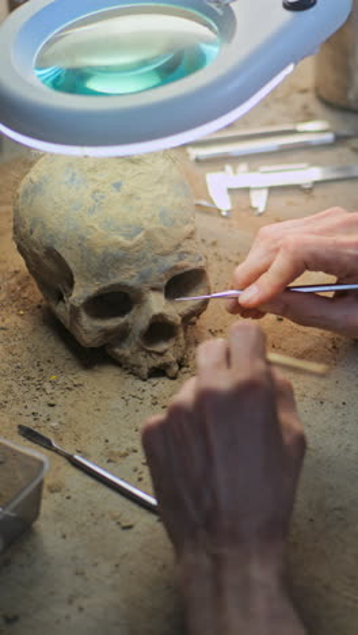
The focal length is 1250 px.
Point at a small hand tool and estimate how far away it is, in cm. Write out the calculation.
Pixel: (263, 145)
Edges: (189, 154), (353, 135)
Apparent size = √((353 − 189)² + (154 − 135)²) = 165 px
Physical size ≈ 16.0 cm
Distance from the camera = focal length × physical size / apparent size = 1250 × 16.0 / 165 = 121.2 cm
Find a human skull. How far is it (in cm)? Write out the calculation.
Pixel: (114, 253)
Edges: (65, 158), (176, 372)
Apparent size = √((176 − 65)² + (372 − 158)²) = 241 px
Physical size ≈ 17.1 cm
Distance from the camera = focal length × physical size / apparent size = 1250 × 17.1 / 241 = 88.7 cm
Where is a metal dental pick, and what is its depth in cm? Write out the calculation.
Pixel: (92, 470)
Edges: (18, 426), (157, 512)
Apparent size = √((157 − 18)² + (512 − 426)²) = 163 px
Physical size ≈ 10.9 cm
Distance from the camera = focal length × physical size / apparent size = 1250 × 10.9 / 163 = 83.6 cm
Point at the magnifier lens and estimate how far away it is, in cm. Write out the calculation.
Pixel: (126, 52)
Edges: (35, 67), (217, 37)
Apparent size = √((217 − 35)² + (67 − 37)²) = 184 px
Physical size ≈ 11.7 cm
Distance from the camera = focal length × physical size / apparent size = 1250 × 11.7 / 184 = 79.5 cm
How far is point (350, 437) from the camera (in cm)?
87.4
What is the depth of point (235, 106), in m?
0.743
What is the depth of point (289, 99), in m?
1.313
